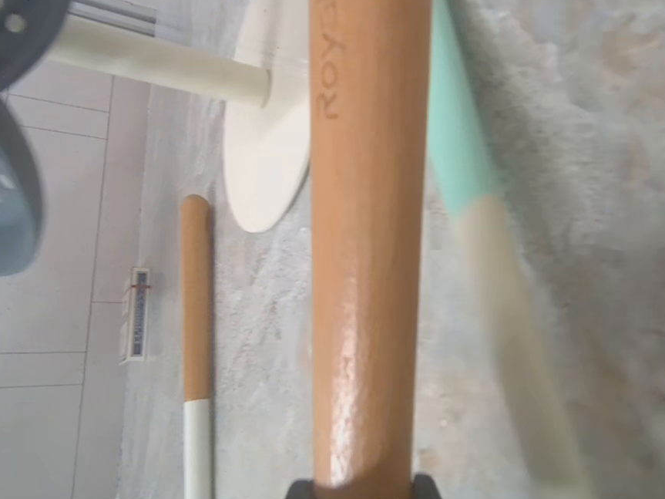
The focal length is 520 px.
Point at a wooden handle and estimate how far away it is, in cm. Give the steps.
Position in the image: (367, 15)
Edges: (311, 117), (425, 119)
Apparent size = √((425 − 311)² + (119 − 117)²) = 114 px
Real size ≈ 1.5 cm
Distance = focal length × real size / apparent size = 520 × 1.5 / 114 = 6.8 cm
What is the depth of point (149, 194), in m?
0.676
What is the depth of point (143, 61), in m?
0.237
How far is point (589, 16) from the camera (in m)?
0.117
